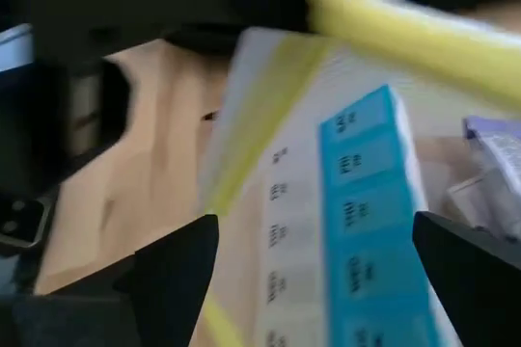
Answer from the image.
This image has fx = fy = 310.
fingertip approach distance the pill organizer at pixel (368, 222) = 2.3 cm
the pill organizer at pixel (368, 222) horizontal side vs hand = right
